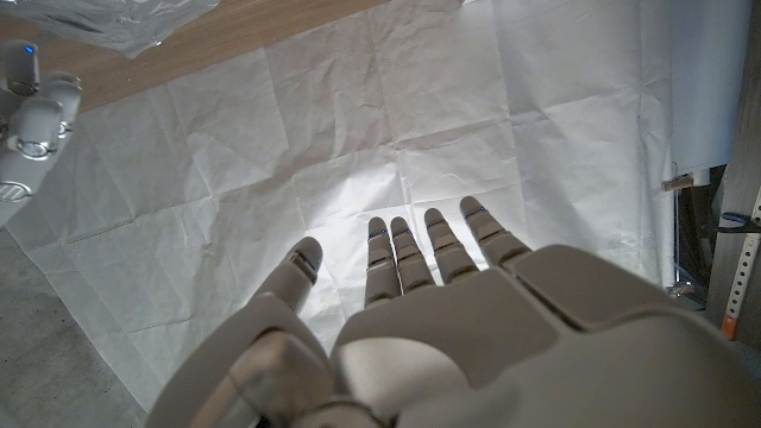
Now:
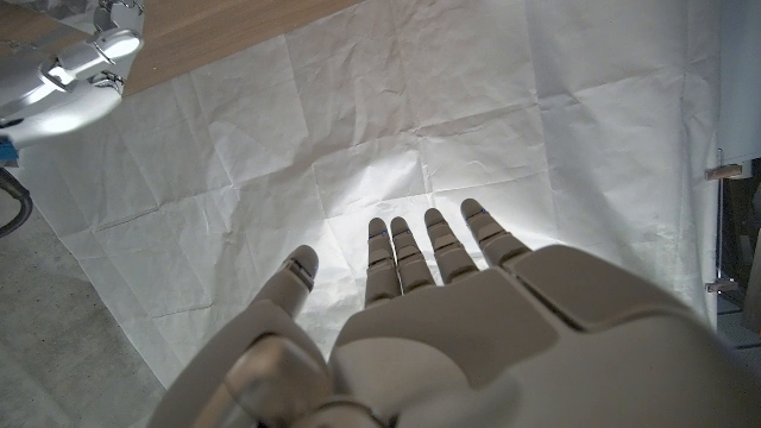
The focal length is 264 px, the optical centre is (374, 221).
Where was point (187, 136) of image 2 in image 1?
[163, 146]
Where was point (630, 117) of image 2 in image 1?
[594, 132]
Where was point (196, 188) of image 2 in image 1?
[174, 199]
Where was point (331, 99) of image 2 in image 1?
[311, 112]
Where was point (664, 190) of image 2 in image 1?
[625, 201]
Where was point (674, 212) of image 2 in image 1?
[636, 221]
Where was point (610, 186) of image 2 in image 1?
[578, 196]
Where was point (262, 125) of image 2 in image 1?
[241, 137]
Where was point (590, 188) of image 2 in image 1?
[559, 199]
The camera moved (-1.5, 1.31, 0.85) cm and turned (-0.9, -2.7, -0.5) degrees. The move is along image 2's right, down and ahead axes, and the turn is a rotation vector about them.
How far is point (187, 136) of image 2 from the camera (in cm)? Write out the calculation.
Match in image 1: (163, 146)
Lens distortion: small
Without the rotation = (163, 146) rotated by (0.9, 2.7, 0.5) degrees = (182, 143)
Disparity in y = 143 - 136 = 7 px, too small to triangulate
Depth ≈ 63.8 cm
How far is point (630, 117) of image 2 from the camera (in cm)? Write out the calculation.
Match in image 1: (594, 132)
Lens distortion: small, but non-square pixels can throw off triangulation
Depth ≈ 49.2 cm
